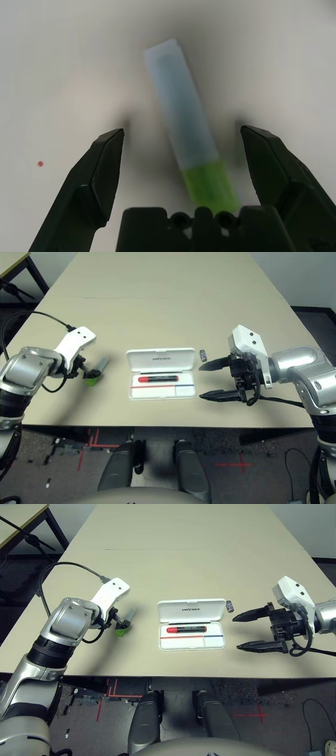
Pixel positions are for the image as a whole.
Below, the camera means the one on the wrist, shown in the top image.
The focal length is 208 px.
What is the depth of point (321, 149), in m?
0.121
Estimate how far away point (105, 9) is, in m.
0.136
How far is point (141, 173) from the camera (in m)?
0.143
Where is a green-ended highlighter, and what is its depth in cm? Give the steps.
Pixel: (186, 120)
Endpoints: (169, 137), (207, 123)
Apparent size = sqrt((207 - 169)**2 + (137 - 123)**2) = 40 px
Actual size ~ 2.6 cm
Distance = focal length * actual size / apparent size = 208 * 2.6 / 40 = 13.5 cm
